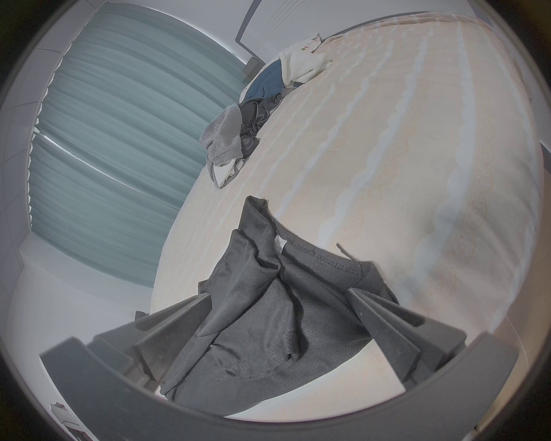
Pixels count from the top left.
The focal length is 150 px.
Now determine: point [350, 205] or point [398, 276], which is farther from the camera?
point [350, 205]
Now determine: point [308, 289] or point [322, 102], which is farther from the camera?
point [322, 102]
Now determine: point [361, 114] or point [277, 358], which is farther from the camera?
point [361, 114]
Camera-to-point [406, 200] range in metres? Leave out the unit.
0.087
